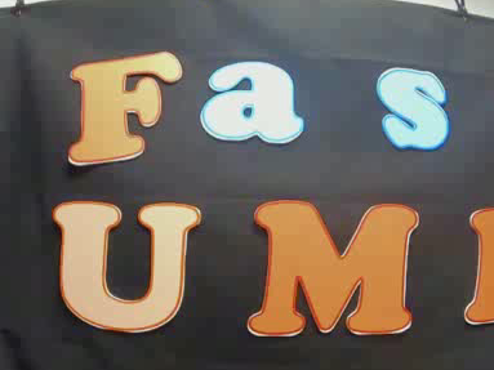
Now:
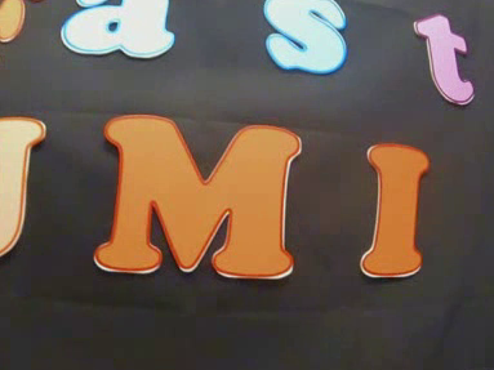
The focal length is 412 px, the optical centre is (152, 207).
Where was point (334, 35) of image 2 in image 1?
[438, 110]
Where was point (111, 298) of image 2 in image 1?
[256, 356]
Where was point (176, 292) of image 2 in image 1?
[314, 349]
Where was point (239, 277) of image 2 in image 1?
[368, 334]
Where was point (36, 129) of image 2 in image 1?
[192, 215]
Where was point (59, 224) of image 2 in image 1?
[212, 296]
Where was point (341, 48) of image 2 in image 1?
[444, 123]
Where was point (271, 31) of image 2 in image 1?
[385, 112]
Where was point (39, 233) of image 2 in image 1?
[193, 305]
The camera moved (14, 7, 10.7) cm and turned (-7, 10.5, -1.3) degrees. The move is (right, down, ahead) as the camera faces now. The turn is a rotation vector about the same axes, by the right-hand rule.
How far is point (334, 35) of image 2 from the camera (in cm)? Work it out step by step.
Same point in image 1: (438, 110)
Lens distortion: too large to triangulate
Depth: about 79.3 cm
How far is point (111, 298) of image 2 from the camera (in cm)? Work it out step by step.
Same point in image 1: (256, 356)
Lens distortion: too large to triangulate
Depth: about 72.2 cm
